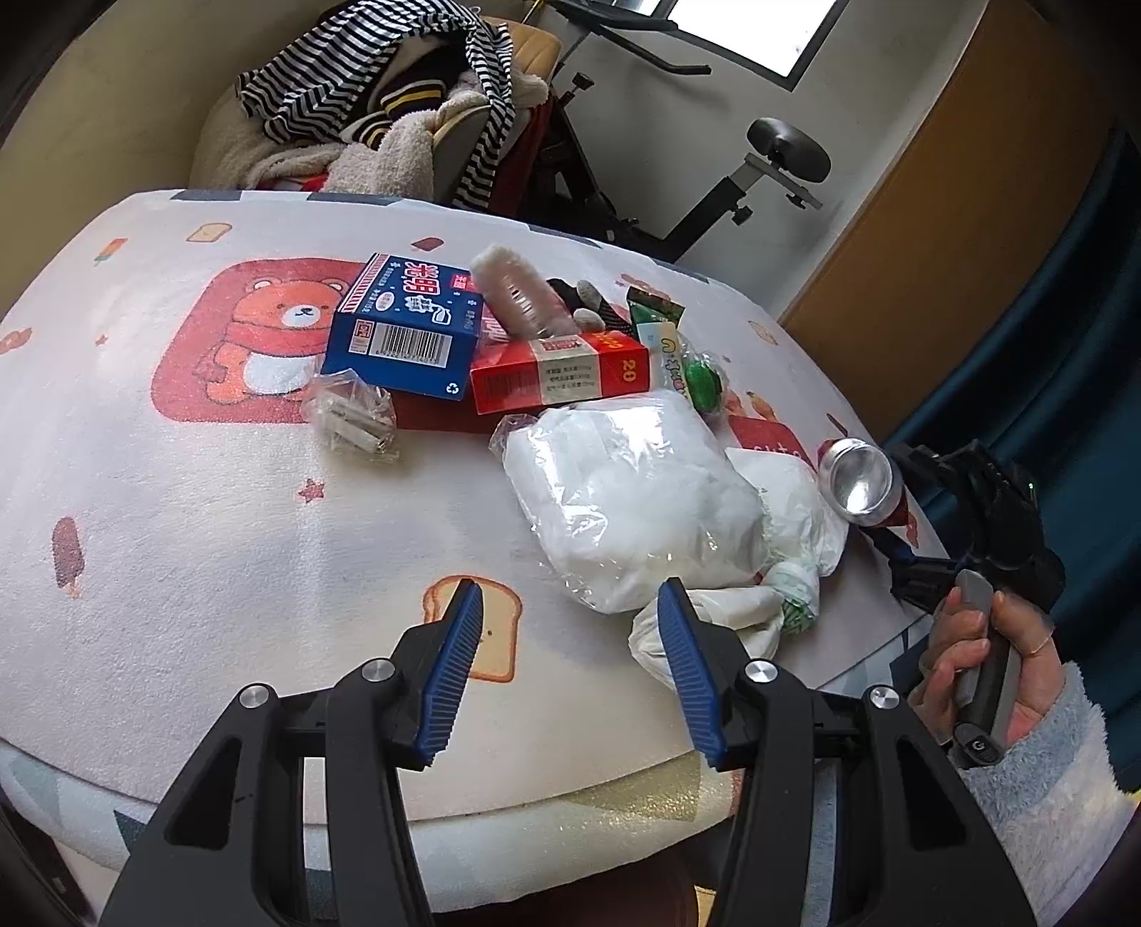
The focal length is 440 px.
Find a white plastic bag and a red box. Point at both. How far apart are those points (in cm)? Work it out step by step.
White plastic bag: at (627, 490), depth ≈ 16.4 cm
Red box: at (517, 374), depth ≈ 20.5 cm
Difference across the image ≈ 7.1 cm
Depth difference = 20.5 − 16.4 = 4.1 cm
Straight-line distance = √(difference across the image² + depth difference²) = √(7.1² + 4.1²) = 8.2 cm
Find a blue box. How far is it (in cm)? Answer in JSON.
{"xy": [406, 326], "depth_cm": 20.5}
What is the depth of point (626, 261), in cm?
50.1
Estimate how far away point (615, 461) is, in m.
0.17
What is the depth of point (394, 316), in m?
0.20
